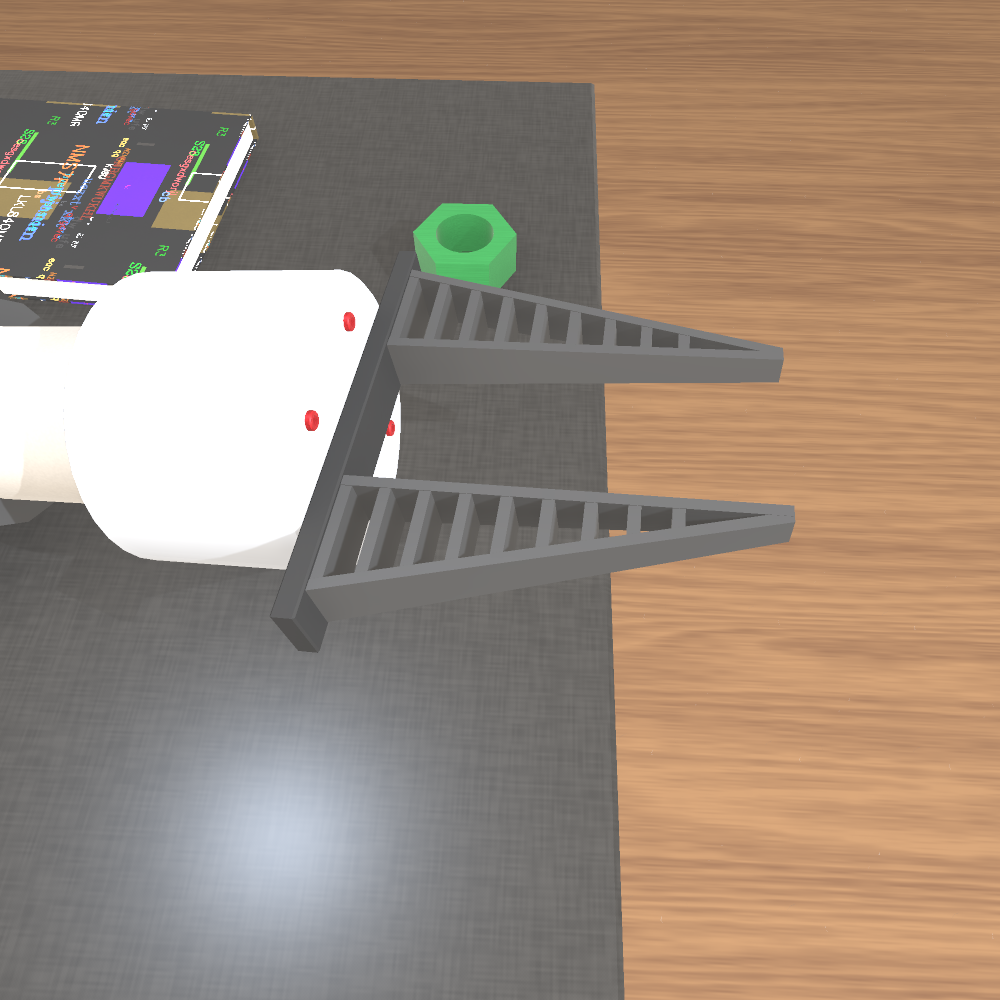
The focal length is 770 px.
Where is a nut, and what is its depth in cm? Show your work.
Pixel: (467, 236)
Edges: (414, 243), (515, 246)
Span in pixels = √((515 - 414)² + (246 - 243)²) = 101 px
Physical span ≈ 4.3 cm
Distance = focal length · physical span / span in pixels = 770 · 4.3 / 101 = 32.8 cm
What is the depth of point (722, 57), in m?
1.636
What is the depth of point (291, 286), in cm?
18.5
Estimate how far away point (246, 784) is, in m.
0.231
